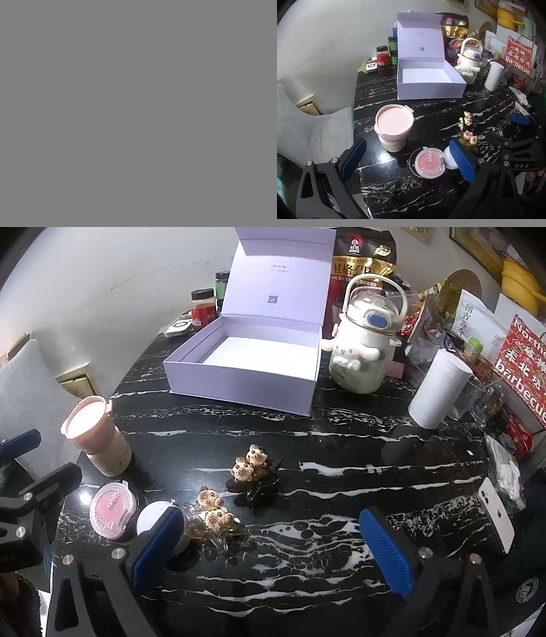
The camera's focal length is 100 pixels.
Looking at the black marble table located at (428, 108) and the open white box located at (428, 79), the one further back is the open white box.
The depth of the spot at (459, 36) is 15.6 inches.
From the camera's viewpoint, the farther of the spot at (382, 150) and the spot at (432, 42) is the spot at (432, 42).
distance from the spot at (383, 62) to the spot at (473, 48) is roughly 16.4 inches
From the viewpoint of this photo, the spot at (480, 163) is 2.2 inches away.
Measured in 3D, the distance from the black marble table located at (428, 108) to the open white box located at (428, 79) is 6.3 inches.
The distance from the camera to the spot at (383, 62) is 18.8 inches.
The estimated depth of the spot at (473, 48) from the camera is 11.2 inches.
